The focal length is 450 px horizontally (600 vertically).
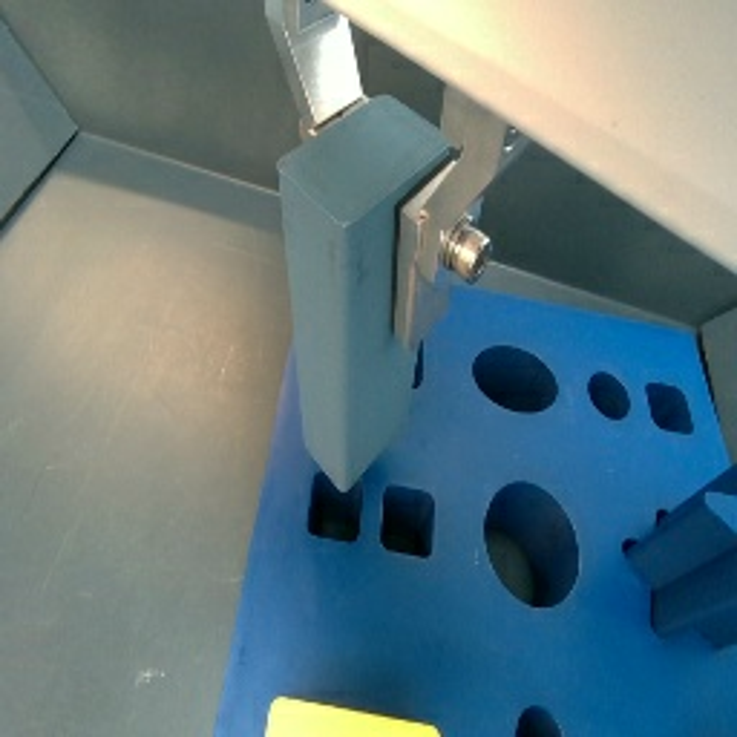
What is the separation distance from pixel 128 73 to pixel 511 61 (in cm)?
35.9

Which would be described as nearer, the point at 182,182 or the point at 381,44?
the point at 381,44

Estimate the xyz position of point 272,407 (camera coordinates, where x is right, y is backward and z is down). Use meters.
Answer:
(-0.054, -0.276, 0.018)

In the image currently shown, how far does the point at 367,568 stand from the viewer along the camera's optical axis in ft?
0.625

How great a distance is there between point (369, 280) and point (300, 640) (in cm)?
11.5

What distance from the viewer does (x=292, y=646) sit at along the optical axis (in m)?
0.175

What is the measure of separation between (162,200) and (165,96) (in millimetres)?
59

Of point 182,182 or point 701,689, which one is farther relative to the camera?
point 182,182

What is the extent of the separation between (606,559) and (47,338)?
33.1 cm

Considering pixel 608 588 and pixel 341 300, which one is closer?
pixel 341 300

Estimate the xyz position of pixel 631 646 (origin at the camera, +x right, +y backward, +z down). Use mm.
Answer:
(113, -185, 87)

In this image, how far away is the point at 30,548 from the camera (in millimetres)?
230

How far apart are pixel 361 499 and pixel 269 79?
23.7cm

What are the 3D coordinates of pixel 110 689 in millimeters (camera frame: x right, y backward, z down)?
(-116, -207, 112)

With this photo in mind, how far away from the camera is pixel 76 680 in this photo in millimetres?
207

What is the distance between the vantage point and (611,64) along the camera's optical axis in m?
0.063

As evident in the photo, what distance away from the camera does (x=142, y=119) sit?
0.353 meters

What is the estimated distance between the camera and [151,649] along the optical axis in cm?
21.5

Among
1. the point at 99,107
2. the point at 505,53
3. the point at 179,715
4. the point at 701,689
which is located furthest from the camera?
the point at 99,107

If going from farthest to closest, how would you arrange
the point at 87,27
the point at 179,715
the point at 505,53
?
the point at 87,27
the point at 179,715
the point at 505,53

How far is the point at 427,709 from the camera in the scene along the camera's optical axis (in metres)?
0.170

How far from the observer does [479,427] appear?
224 mm

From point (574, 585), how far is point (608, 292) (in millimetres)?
203
